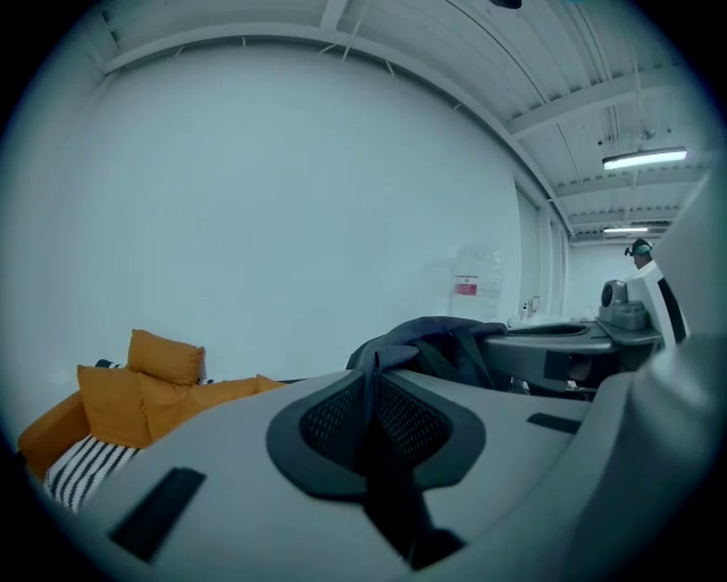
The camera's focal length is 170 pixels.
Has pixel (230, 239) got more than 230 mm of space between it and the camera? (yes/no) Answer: Yes
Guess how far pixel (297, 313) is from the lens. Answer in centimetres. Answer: It's 67.9 cm away.
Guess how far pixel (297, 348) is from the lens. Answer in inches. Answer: 26.8 in.
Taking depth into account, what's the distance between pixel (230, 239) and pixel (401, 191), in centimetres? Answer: I'd say 84.1 cm.
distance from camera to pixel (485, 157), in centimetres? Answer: Looks like 116.5 cm.
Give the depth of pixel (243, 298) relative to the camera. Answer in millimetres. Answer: Close to 595 mm.
